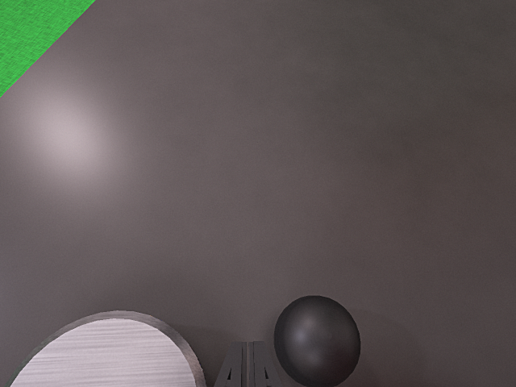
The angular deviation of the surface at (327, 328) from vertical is 81°.
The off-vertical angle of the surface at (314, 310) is 54°.
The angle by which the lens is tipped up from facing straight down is 29°.
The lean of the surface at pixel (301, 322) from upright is 54°.
